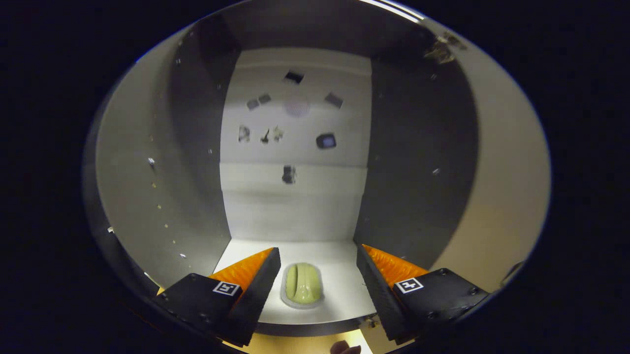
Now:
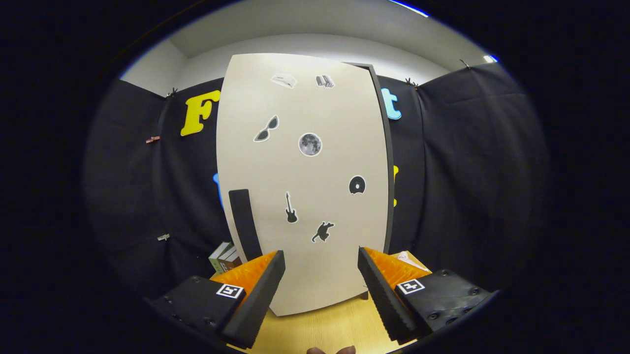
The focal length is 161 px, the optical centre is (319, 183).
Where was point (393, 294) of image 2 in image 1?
on the gripper
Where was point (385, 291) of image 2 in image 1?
on the gripper
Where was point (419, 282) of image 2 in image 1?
on the gripper
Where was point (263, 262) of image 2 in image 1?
on the gripper
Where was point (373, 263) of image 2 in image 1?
on the gripper
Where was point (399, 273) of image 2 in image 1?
on the gripper
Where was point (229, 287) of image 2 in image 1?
on the gripper
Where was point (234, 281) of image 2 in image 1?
on the gripper
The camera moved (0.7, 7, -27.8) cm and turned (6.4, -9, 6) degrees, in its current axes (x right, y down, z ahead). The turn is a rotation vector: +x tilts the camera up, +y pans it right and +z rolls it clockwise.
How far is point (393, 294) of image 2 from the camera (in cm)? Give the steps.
Same point in image 1: it moves with the camera, so can't triangulate
Depth by eye ~ 6.6 cm
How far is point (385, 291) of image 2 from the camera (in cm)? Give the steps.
Same point in image 1: it moves with the camera, so can't triangulate
Depth by eye ~ 7.1 cm
